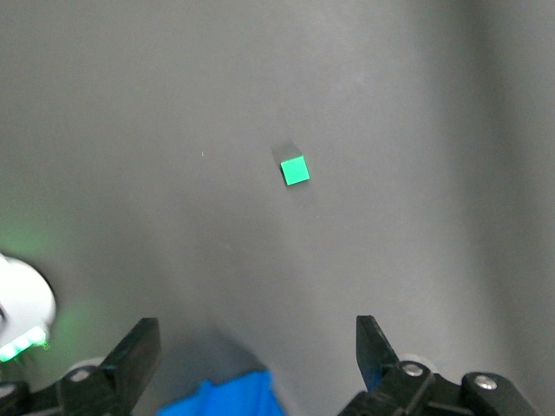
How far is the green cube located at [293, 168] from my fingertips, in inches? Reply in plain English.
roughly 14.5 in

